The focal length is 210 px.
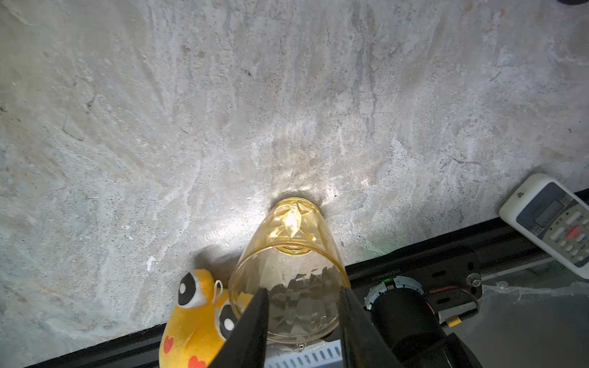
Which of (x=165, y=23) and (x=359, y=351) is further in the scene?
(x=165, y=23)

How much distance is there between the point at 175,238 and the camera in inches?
9.15

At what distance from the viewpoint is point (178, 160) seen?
0.670ft

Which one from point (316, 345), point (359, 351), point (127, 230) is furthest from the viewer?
point (316, 345)

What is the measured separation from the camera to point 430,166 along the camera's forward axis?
0.671 ft

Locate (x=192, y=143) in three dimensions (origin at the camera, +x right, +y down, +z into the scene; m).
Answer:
(-0.106, -0.033, 0.199)

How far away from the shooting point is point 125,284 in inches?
9.98

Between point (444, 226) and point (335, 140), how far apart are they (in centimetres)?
15.0

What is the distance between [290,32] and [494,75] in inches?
7.02

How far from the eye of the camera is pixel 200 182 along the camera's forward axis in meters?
0.211

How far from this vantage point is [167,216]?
0.733 ft

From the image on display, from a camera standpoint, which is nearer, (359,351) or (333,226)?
(359,351)

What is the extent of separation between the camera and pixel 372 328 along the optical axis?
7.1 cm

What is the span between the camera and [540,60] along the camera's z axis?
175mm

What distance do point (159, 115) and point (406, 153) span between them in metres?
0.234

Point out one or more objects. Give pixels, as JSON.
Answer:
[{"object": "amber cup", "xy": [289, 243]}]

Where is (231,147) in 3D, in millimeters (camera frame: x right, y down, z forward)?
(-68, -30, 200)

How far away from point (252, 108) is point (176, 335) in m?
0.210
